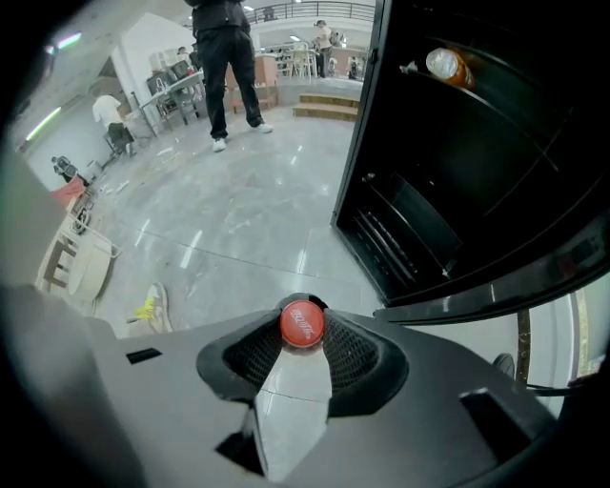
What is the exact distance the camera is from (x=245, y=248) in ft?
1.705

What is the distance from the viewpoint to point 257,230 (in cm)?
55.9

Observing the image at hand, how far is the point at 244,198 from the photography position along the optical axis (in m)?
0.645

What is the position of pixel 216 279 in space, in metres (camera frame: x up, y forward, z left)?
(-0.139, 0.460, 0.311)

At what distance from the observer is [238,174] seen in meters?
0.744

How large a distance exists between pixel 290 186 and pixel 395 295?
2.072 feet

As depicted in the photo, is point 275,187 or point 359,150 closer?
point 359,150

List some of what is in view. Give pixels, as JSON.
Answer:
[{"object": "black fridge", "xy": [448, 181]}]

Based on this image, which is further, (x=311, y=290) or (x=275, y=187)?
(x=275, y=187)

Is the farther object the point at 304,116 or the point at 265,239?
the point at 304,116

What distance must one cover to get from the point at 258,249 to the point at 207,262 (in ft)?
0.698

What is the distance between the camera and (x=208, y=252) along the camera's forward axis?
512 millimetres

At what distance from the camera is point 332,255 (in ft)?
1.657

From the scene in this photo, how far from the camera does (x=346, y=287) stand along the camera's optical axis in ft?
1.474

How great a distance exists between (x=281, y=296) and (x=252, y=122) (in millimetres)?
1375

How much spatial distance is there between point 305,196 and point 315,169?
9.27 inches

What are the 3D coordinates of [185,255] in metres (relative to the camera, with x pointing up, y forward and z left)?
(-0.063, 0.501, 0.496)

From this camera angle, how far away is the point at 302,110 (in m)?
1.241
